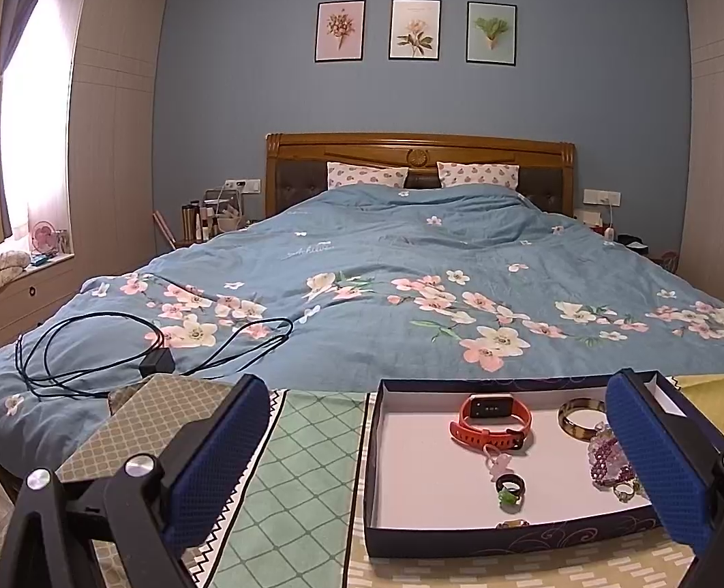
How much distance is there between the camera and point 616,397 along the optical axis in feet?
0.30

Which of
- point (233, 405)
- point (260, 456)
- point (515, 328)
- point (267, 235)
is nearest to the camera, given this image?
point (233, 405)

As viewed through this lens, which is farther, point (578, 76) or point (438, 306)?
point (578, 76)

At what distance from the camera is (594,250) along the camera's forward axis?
136.5 cm

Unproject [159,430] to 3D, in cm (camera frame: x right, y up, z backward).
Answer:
(-19.4, -12.9, -35.0)

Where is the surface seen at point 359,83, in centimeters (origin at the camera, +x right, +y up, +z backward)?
(-4.9, 120.5, -221.9)

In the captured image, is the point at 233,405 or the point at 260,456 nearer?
the point at 233,405

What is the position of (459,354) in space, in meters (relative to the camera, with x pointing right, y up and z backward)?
(0.142, -0.091, -0.609)

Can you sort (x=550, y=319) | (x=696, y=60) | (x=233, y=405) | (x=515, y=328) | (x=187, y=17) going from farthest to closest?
(x=187, y=17), (x=696, y=60), (x=550, y=319), (x=515, y=328), (x=233, y=405)

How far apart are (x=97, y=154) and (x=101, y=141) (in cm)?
8.7

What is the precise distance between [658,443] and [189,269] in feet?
4.01

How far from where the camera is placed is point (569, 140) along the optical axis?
211.1 cm

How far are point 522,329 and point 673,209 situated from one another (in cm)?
226.0

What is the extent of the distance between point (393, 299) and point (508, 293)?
0.34 meters

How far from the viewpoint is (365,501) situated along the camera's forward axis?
246mm

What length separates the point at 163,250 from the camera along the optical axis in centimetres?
271.3

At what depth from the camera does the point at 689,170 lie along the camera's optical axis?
6.525 ft

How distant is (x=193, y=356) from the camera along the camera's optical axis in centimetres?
70.6

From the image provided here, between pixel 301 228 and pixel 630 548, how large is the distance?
5.115ft

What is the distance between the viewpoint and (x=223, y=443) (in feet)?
0.29

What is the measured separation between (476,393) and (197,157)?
263.4cm

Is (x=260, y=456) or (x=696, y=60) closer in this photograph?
(x=260, y=456)

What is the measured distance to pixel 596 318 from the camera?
0.83 meters
